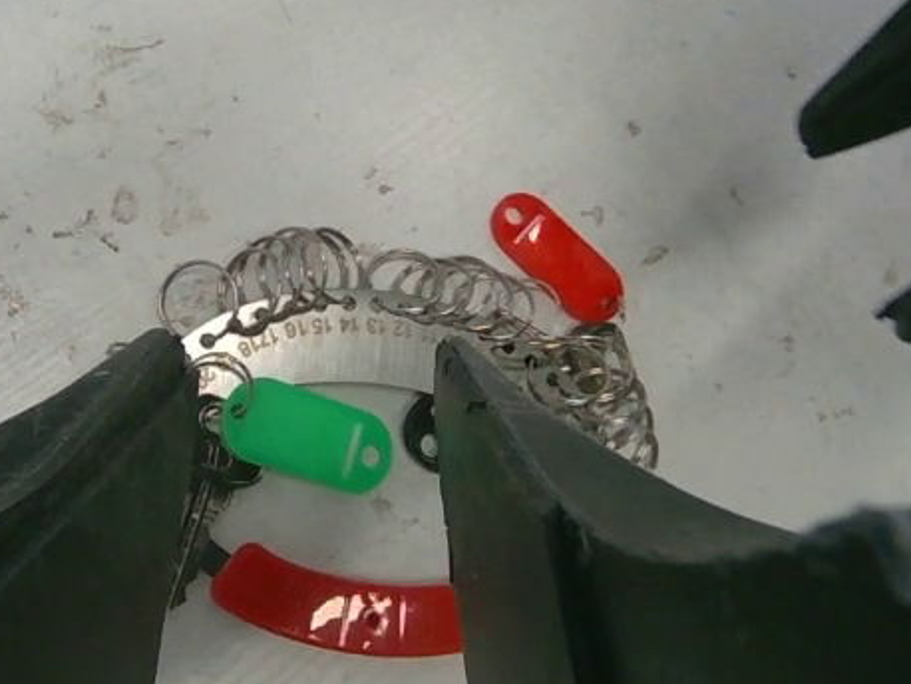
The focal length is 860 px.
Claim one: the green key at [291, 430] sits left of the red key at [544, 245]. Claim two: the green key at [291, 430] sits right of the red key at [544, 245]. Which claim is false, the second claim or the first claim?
the second claim
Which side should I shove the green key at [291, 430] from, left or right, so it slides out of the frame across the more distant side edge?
left
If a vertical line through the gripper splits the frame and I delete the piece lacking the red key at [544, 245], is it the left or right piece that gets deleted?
left
